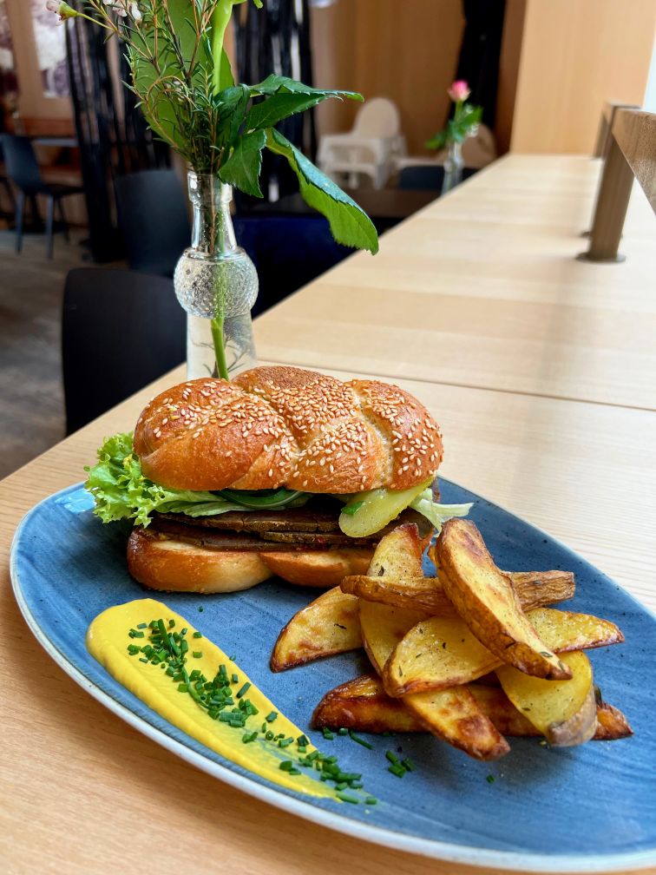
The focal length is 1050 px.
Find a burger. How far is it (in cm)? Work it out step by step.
Position in the image: (269, 479)
Edge pixels: (96, 503), (440, 456)
Size in pixels = √((440 - 96)² + (503 - 456)²) = 347 px
True size ≈ 15.3 cm
Depth = focal length × true size / size in pixels = 1050 × 15.3 / 347 = 46.3 cm
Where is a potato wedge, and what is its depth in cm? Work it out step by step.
Position in the image: (394, 714)
Edge pixels: (318, 706), (627, 722)
Size in pixels = √((627 - 318)² + (722 - 706)²) = 309 px
True size ≈ 11.1 cm
Depth = focal length × true size / size in pixels = 1050 × 11.1 / 309 = 37.7 cm
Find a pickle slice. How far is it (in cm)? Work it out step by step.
Position in the image: (376, 509)
Edge pixels: (339, 527), (432, 481)
Size in pixels = √((432 - 339)² + (527 - 481)²) = 104 px
True size ≈ 4.5 cm
Depth = focal length × true size / size in pixels = 1050 × 4.5 / 104 = 45.4 cm
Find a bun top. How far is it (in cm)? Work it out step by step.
Position in the image: (286, 435)
Edge pixels: (136, 432), (441, 437)
Size in pixels = √((441 - 136)² + (437 - 432)²) = 305 px
True size ≈ 13.4 cm
Depth = focal length × true size / size in pixels = 1050 × 13.4 / 305 = 46.1 cm
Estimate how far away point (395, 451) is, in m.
0.468
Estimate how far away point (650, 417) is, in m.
0.625
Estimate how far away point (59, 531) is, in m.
0.477
